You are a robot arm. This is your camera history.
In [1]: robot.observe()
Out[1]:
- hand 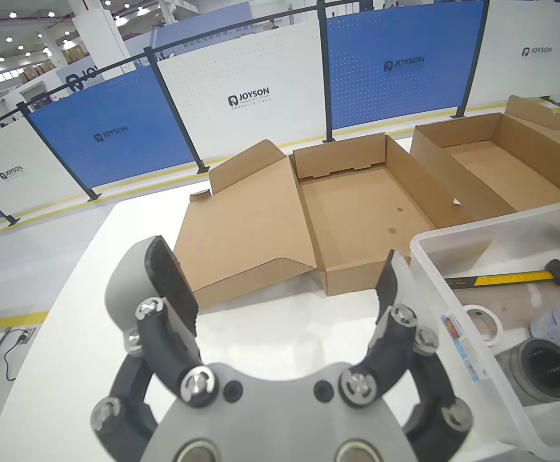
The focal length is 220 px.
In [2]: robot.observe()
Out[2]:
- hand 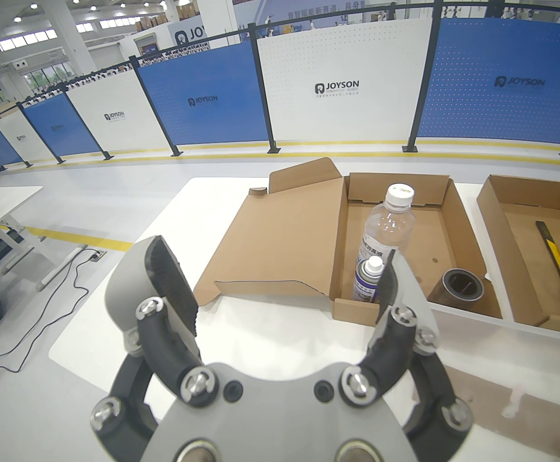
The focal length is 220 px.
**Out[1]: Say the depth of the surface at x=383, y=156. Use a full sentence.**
The distance from the camera to the surface at x=383, y=156 comes out to 48.5 centimeters.

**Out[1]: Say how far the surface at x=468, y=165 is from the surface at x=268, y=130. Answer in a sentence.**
The distance of the surface at x=468, y=165 from the surface at x=268, y=130 is about 215.6 centimeters.

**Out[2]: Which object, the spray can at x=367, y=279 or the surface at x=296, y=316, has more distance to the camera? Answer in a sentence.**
As for the spray can at x=367, y=279 and the surface at x=296, y=316, the farther away is the surface at x=296, y=316.

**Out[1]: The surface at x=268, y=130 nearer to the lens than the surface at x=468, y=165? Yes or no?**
No

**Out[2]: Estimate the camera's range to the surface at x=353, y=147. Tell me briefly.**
The surface at x=353, y=147 is at a depth of 230.7 centimeters.

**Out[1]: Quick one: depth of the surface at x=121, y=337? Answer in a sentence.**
The distance from the camera to the surface at x=121, y=337 is 31.7 centimeters.

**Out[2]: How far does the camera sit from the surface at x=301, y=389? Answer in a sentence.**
In camera coordinates, the surface at x=301, y=389 has a depth of 5.8 centimeters.

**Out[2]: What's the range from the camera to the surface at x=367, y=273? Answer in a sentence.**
The surface at x=367, y=273 lies at roughly 27.8 centimeters from the camera.

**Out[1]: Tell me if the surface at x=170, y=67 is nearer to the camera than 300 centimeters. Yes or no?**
Yes

